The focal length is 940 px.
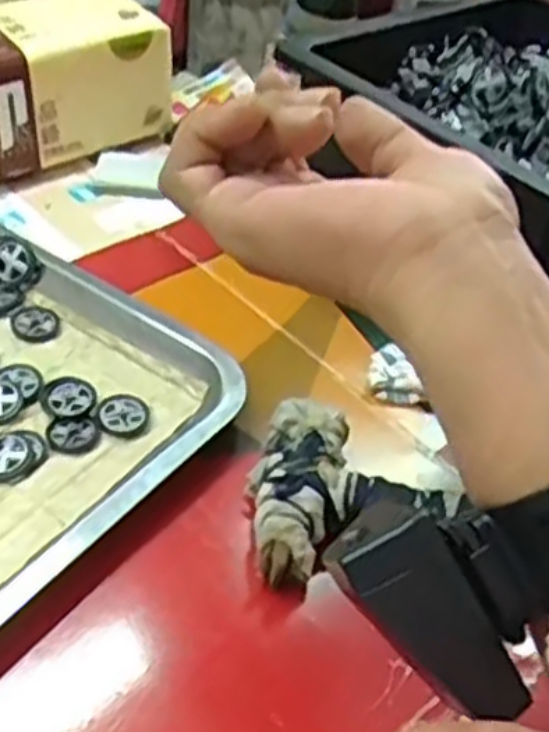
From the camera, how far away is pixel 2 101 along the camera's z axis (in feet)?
2.028

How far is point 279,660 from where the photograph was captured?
400 mm

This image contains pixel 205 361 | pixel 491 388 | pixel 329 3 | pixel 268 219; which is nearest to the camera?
pixel 491 388

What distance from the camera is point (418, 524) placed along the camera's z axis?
270mm

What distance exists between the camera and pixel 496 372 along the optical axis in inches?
10.63

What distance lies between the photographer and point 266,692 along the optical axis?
1.280 ft

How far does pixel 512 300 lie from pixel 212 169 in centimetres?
11.3

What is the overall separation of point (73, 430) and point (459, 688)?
270 millimetres

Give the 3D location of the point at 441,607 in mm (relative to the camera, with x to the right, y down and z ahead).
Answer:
(49, 71, 275)

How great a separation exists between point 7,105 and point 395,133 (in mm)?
342

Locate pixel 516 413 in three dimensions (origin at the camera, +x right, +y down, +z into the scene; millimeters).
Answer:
(68, 14, 268)

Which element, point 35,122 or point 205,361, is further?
point 35,122

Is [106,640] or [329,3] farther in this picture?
[329,3]

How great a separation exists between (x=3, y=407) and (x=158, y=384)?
84 mm

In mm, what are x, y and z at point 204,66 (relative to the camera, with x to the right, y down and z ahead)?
(-58, -242, 786)

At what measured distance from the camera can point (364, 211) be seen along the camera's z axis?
291mm

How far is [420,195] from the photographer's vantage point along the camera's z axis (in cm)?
29.4

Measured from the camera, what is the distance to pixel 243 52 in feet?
2.532

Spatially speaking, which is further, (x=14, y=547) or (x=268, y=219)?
(x=14, y=547)

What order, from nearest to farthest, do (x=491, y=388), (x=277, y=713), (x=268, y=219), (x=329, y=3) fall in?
1. (x=491, y=388)
2. (x=268, y=219)
3. (x=277, y=713)
4. (x=329, y=3)

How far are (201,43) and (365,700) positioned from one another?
1.864ft

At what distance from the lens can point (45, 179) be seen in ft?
2.196

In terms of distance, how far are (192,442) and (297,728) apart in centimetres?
15.3
